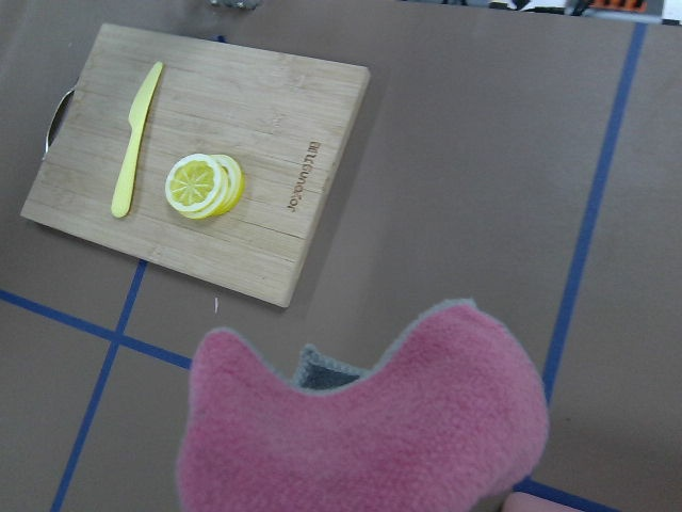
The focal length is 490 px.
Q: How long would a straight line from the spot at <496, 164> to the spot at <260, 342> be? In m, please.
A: About 0.266 m
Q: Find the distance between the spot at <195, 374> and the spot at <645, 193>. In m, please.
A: About 0.380 m
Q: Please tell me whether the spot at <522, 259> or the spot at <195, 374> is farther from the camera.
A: The spot at <522, 259>
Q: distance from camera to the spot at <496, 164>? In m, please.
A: About 0.434 m
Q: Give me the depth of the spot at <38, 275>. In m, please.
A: About 0.535 m
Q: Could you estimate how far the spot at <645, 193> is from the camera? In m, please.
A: About 0.398 m
